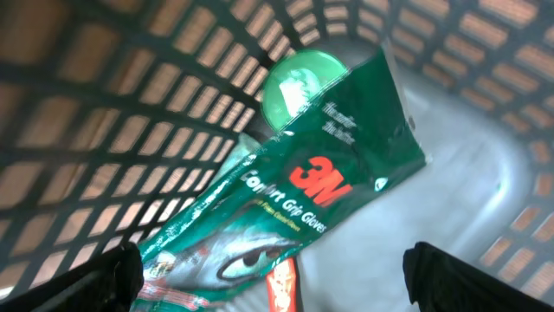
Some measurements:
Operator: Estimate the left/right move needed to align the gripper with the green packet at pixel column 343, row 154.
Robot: 4.5 cm to the right
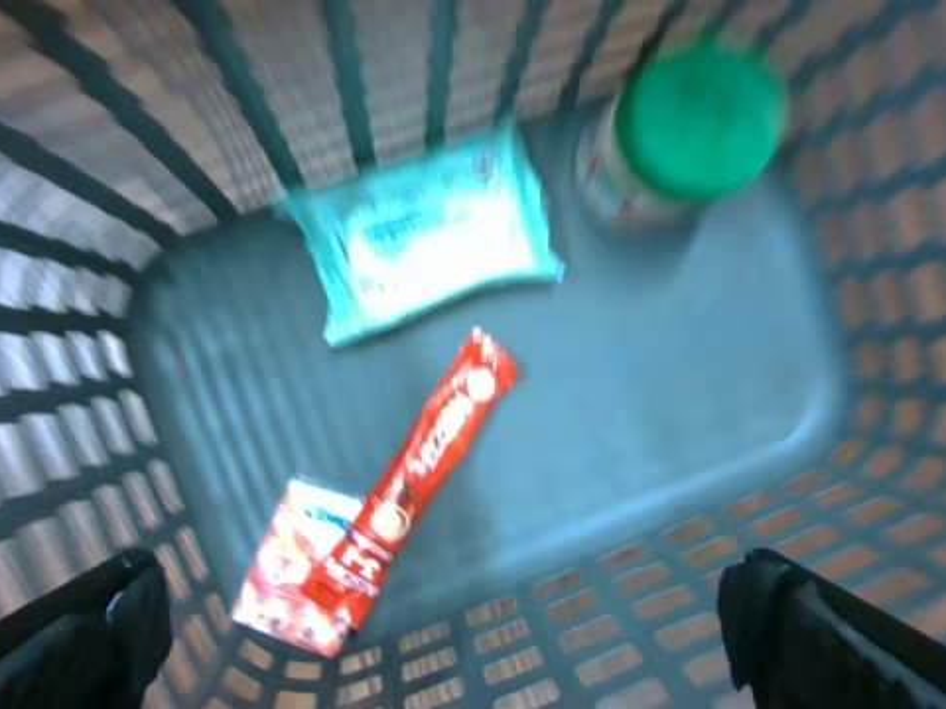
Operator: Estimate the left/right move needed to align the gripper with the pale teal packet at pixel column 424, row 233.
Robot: 1.5 cm to the left
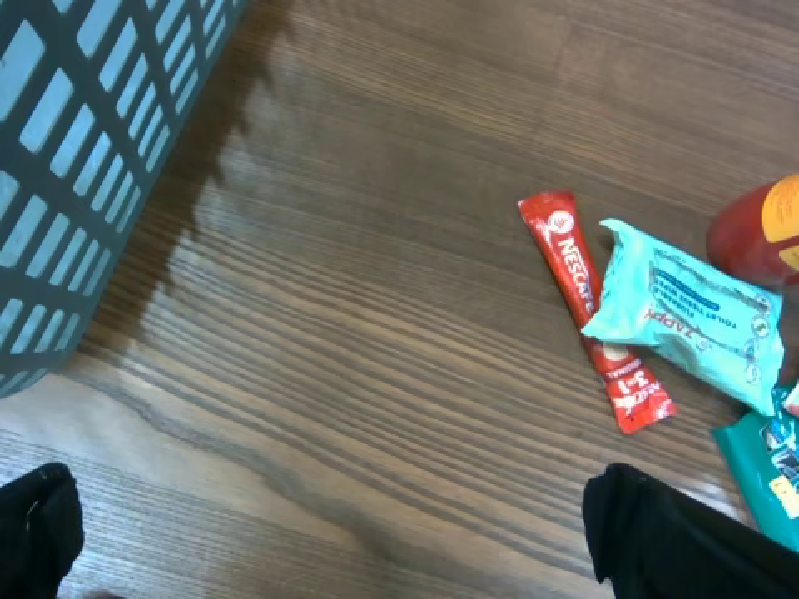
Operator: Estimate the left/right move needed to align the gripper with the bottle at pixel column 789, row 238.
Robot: 24.0 cm to the right
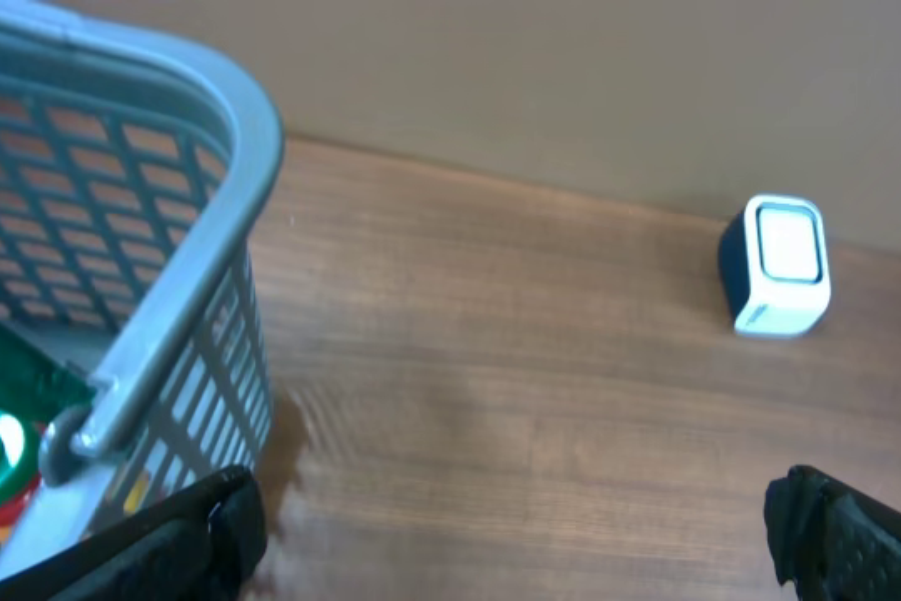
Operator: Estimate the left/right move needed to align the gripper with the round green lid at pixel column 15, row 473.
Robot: 27.9 cm to the left
